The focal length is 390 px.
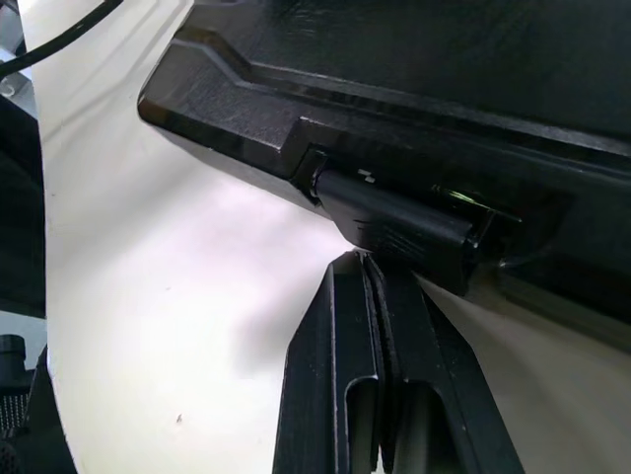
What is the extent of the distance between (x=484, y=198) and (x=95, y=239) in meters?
0.143

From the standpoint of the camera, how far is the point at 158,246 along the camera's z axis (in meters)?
0.135

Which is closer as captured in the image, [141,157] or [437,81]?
[437,81]

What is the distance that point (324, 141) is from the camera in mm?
74

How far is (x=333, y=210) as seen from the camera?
0.078m

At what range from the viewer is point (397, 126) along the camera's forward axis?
68 mm

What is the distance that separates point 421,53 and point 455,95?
0.013m

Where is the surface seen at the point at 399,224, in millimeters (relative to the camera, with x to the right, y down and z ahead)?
(15, -2, 67)

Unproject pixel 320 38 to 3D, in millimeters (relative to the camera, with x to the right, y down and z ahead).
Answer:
(2, -42, 83)

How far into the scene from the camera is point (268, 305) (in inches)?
4.23

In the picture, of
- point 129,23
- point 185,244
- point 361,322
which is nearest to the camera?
point 361,322

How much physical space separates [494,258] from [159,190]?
0.403ft

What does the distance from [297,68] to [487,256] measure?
2.07 inches

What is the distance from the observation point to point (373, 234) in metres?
0.076

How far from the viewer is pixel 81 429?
118 millimetres

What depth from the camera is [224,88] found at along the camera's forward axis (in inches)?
3.51

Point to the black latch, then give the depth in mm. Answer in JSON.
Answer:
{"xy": [399, 230], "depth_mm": 68}

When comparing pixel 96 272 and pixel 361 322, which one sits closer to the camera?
pixel 361 322
